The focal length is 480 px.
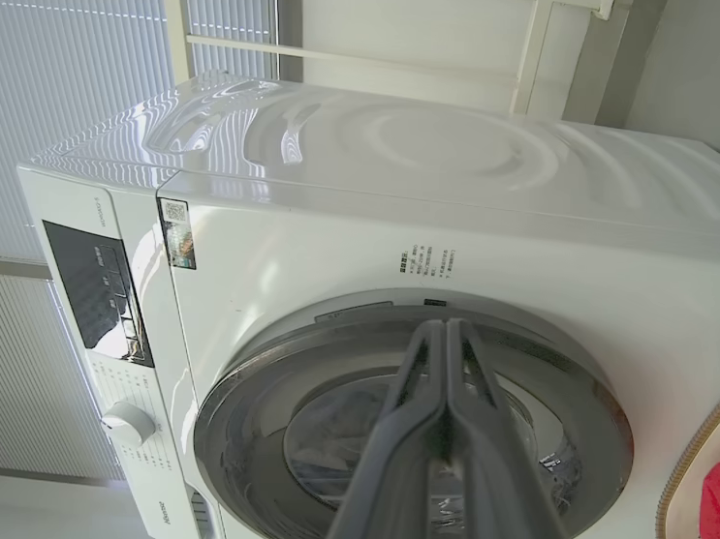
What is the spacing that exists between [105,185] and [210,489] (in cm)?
32.7

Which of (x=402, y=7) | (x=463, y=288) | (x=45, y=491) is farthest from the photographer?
(x=45, y=491)

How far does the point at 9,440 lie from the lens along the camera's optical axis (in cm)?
217.1

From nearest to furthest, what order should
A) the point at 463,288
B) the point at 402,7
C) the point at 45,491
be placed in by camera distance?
the point at 463,288 → the point at 402,7 → the point at 45,491

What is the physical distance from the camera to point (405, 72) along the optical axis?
1.23 meters

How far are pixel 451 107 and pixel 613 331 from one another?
461 millimetres

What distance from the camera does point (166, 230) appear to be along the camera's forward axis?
1.351ft

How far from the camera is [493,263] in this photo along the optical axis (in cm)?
39.0

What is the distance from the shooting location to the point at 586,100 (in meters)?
1.08

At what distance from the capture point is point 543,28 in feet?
3.48

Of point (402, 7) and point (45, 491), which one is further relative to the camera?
point (45, 491)

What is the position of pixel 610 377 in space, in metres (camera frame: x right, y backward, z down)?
(0.245, -0.440, 0.107)

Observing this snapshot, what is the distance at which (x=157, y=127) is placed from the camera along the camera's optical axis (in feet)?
1.71

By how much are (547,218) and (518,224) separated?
34 mm

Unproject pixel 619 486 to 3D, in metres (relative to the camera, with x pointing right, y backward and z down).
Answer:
(0.275, -0.469, 0.233)

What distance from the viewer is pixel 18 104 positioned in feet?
4.82

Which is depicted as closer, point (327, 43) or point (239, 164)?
point (239, 164)

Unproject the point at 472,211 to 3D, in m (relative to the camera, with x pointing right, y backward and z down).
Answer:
(0.095, -0.408, -0.050)

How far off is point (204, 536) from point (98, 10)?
1.28 meters

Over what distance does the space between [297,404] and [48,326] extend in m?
1.68

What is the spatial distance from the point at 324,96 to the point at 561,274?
18.21 inches

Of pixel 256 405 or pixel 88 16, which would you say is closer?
pixel 256 405

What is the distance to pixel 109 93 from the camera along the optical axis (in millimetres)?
1416
